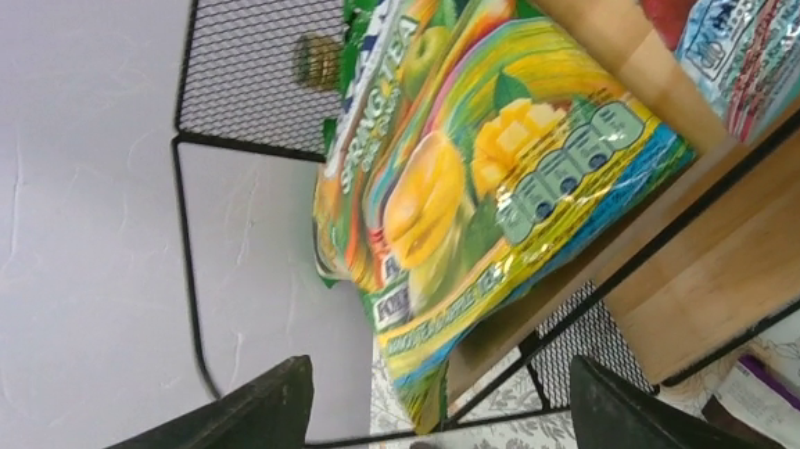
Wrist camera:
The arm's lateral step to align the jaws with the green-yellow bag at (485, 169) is 0.013 m to the right.
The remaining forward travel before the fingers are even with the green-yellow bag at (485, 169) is 0.042 m.
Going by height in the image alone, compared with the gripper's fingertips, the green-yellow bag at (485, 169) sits higher.
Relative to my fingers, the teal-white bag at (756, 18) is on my right.
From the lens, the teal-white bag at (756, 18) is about 0.093 m away.
